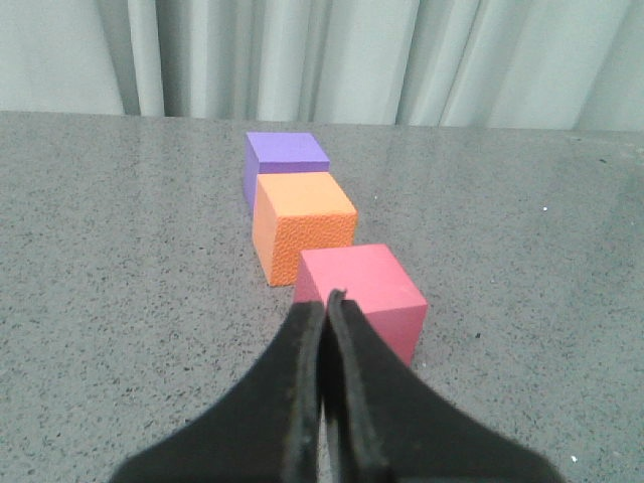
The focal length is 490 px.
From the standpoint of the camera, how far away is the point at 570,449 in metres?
0.274

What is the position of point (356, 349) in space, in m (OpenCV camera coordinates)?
(0.006, 0.024, 0.092)

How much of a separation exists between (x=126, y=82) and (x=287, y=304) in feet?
1.273

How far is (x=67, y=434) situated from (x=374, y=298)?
16.7 centimetres

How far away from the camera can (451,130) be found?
69.3cm

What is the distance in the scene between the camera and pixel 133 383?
0.892 ft

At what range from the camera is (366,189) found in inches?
19.95

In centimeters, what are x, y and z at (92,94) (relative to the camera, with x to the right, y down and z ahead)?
(-26.1, -14.2, 56.3)

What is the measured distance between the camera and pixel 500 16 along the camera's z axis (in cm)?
63.9

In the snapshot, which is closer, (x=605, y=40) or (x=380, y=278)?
(x=380, y=278)

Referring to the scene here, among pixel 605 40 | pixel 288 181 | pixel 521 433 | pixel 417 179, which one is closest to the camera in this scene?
pixel 521 433

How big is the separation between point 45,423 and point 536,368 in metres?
0.287

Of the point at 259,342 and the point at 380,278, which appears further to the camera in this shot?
the point at 259,342

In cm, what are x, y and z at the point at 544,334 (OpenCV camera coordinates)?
(15.7, 8.2, 35.2)

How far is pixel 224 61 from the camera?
1.999 ft

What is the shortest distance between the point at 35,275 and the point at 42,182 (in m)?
0.131

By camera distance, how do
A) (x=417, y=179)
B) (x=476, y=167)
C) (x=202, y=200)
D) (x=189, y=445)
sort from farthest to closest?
(x=476, y=167) → (x=417, y=179) → (x=202, y=200) → (x=189, y=445)

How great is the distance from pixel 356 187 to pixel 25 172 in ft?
1.007

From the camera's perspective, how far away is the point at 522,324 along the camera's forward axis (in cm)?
35.9

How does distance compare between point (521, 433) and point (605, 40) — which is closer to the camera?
point (521, 433)

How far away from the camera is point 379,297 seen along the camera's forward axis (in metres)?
0.271

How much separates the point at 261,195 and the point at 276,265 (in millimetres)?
55

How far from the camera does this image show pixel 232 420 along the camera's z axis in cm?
6.9
